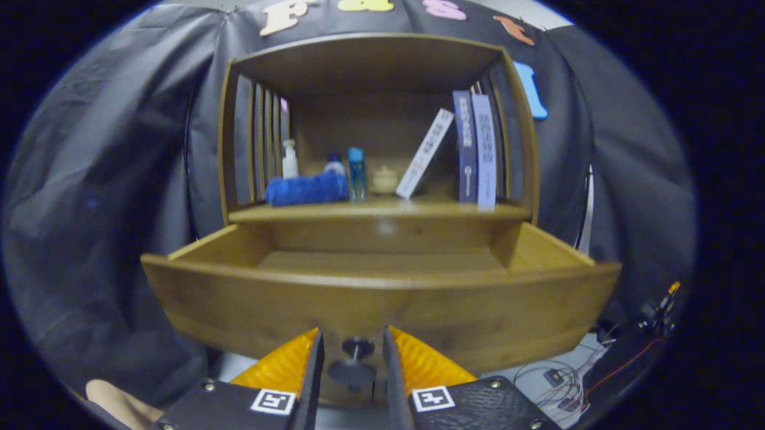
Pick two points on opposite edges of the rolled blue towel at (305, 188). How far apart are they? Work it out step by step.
True span ≈ 16.5 cm
Edges: (265, 192), (347, 185)
Span in the image = √((347 - 265)² + (192 - 185)²) = 82 px
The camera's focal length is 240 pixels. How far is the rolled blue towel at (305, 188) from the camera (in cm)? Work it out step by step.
Depth = focal length × true span / span in the image = 240 × 16.5 / 82 = 48.3 cm
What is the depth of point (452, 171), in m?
0.617
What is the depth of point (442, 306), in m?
0.144
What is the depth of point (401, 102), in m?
0.584
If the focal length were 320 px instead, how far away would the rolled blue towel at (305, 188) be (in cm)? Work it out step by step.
Depth = focal length × true span / span in the image = 320 × 16.5 / 82 = 64.4 cm
